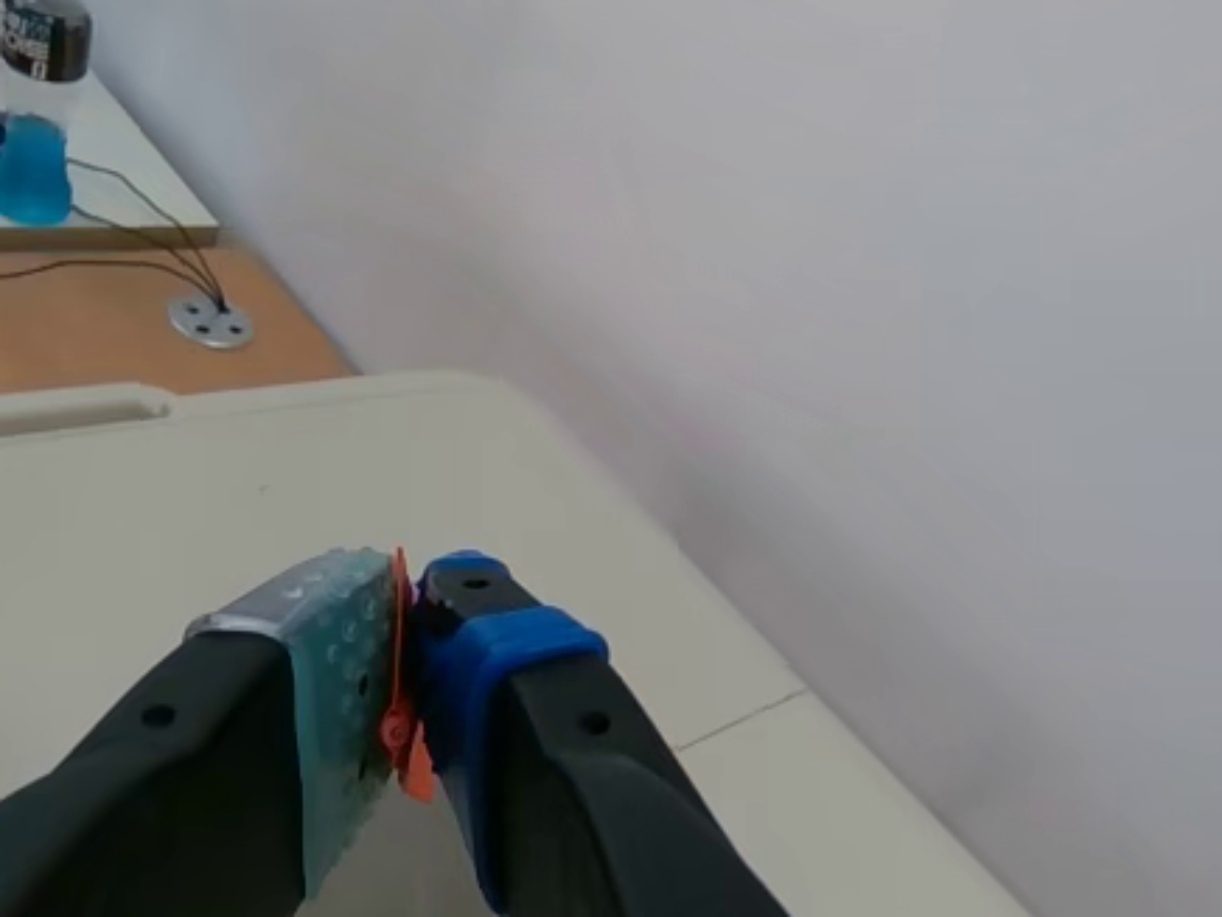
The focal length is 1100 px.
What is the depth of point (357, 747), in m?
0.119
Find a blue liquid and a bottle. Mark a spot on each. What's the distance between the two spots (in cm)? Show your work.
Blue liquid: pixel (29, 183), depth ≈ 94.9 cm
Bottle: pixel (46, 26), depth ≈ 85.3 cm
Gap across the image ≈ 10.6 cm
Depth gap = 94.9 - 85.3 = 9.6 cm
Total distance = √(gap across the image² + depth gap²) = √(10.6² + 9.6²) = 14.3 cm
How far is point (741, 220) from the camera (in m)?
0.672
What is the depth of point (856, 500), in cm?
65.6
